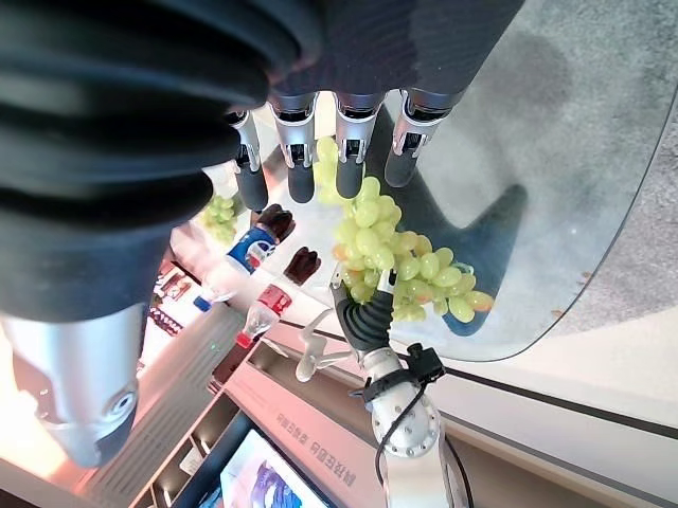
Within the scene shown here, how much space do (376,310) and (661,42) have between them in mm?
286

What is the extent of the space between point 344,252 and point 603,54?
0.248 m

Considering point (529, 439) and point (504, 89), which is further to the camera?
point (529, 439)

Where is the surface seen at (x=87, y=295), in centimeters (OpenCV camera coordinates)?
(-3.7, 0.4, 5.2)

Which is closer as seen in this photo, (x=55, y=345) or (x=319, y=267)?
(x=55, y=345)

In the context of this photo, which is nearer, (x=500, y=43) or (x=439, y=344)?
(x=500, y=43)

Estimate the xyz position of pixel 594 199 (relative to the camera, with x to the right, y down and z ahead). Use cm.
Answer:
(23.3, -6.1, 29.3)

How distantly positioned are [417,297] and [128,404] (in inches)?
13.12

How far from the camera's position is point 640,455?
41.66 inches

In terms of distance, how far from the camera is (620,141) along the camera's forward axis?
0.827 ft

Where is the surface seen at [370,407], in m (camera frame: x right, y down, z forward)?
(0.048, 0.148, 0.359)

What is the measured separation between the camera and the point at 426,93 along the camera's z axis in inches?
3.60

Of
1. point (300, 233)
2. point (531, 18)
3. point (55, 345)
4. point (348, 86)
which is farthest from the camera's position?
point (300, 233)

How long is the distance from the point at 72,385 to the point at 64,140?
0.044m

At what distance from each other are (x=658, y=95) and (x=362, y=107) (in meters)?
0.238

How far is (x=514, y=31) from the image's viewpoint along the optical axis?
239 mm

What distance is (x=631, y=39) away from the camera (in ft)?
0.679

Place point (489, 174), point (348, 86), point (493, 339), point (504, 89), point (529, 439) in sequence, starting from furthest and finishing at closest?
point (529, 439) → point (493, 339) → point (489, 174) → point (504, 89) → point (348, 86)

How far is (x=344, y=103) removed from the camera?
0.119 meters

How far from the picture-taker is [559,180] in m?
0.298

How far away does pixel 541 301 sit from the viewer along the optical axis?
421mm

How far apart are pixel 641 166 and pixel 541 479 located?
147.9 cm

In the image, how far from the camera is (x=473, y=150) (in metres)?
0.322
